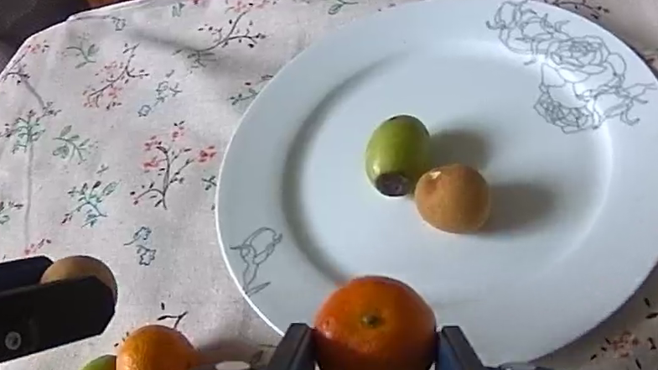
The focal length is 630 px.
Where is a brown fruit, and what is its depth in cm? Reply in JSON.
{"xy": [452, 197], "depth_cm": 23.5}
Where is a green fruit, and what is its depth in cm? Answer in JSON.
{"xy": [397, 149], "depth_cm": 25.5}
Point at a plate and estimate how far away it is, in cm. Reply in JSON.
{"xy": [295, 284], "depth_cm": 24.6}
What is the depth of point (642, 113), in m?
0.251
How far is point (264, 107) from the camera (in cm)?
30.8
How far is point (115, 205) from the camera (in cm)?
31.5
